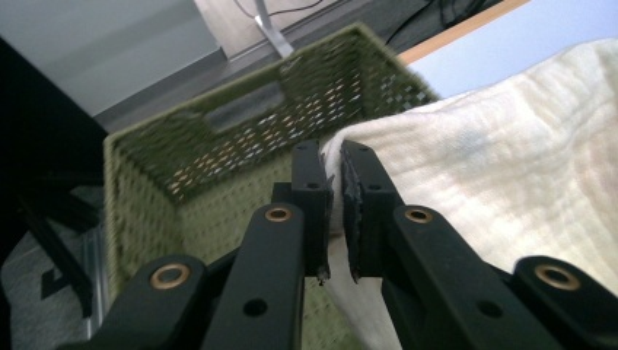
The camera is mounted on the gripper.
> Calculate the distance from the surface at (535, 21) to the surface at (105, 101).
65.3 in
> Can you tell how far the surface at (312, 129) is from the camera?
14.9 in
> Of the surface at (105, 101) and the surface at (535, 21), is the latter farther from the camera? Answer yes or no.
no
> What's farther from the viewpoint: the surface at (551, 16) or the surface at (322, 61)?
the surface at (551, 16)
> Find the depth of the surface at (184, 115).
11.7 in
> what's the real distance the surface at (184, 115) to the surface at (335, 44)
6.3 in
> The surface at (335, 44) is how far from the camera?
11.9 in
